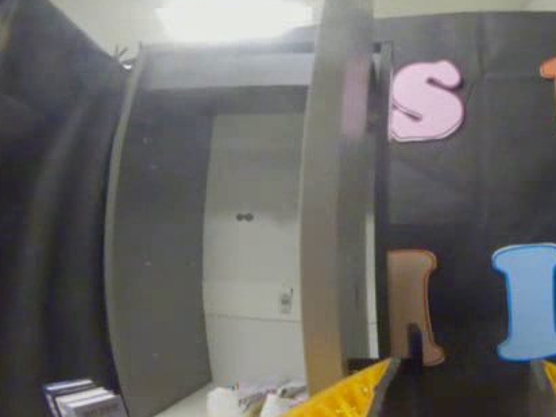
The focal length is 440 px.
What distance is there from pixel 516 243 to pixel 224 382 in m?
0.691

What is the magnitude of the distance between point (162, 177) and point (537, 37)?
3.009 ft

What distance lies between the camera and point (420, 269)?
2.931ft

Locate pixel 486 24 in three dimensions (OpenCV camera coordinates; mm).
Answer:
(491, -549, 951)

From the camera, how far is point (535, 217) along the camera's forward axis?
0.799 metres

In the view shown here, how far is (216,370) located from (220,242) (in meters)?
0.286

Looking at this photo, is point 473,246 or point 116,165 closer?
point 116,165

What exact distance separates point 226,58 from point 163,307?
0.445 metres

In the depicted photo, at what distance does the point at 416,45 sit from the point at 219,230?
0.715 m

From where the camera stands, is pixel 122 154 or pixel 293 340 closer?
pixel 122 154

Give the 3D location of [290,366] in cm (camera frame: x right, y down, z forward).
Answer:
(-0.1, 33.2, 79.2)

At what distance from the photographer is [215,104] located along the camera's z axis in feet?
2.567

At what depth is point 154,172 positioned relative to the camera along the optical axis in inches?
27.62

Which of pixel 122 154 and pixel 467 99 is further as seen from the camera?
pixel 467 99

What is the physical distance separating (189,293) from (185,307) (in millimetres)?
33

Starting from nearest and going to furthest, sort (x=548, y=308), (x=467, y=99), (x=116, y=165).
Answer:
(x=116, y=165) → (x=548, y=308) → (x=467, y=99)

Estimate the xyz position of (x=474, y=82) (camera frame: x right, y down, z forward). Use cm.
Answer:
(44.5, -34.6, 93.1)

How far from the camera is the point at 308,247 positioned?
173 millimetres

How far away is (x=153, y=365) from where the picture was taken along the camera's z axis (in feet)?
2.131

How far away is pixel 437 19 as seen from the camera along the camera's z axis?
103.6cm

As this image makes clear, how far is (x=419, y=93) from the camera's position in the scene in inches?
38.48

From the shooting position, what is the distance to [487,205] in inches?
33.90

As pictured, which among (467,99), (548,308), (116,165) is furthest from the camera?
(467,99)
